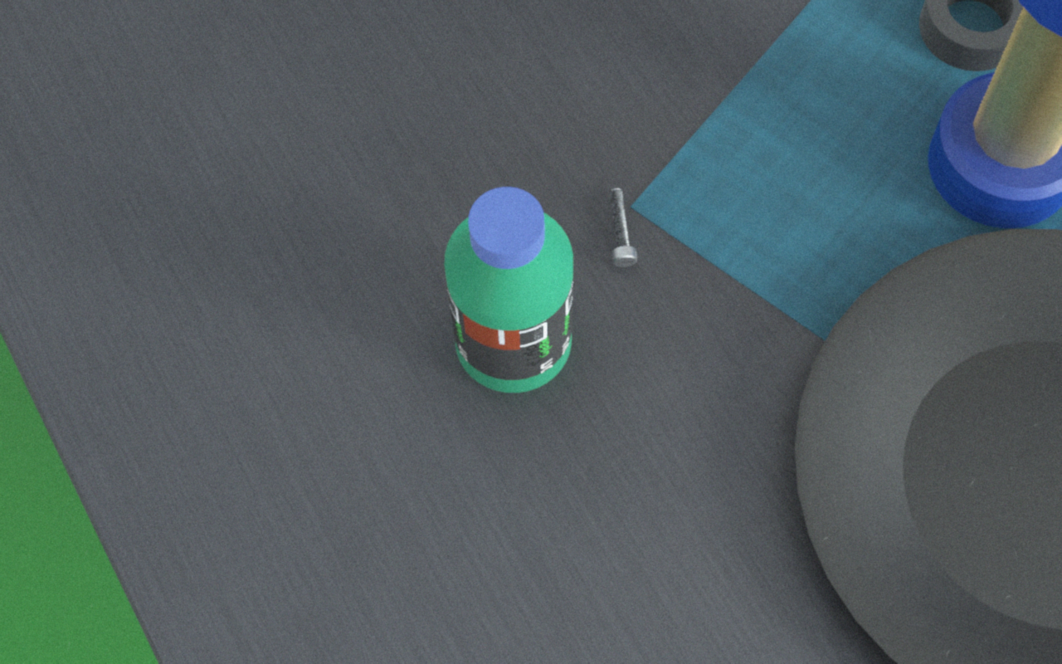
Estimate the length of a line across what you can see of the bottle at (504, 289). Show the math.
True size ≈ 5.1 cm
Endpoints: (447, 289), (572, 289)
Size in the image = 572 − 447 = 125 px
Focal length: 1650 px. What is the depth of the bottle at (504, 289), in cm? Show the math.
Depth = focal length × true size ÷ size in the image = 1650 × 5.1 ÷ 125 = 67.3 cm
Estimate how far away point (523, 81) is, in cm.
81.1
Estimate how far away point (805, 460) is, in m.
0.707
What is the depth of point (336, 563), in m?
0.712
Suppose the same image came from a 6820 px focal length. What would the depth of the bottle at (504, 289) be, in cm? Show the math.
Depth = focal length × true size ÷ size in the image = 6820 × 5.1 ÷ 125 = 278.3 cm
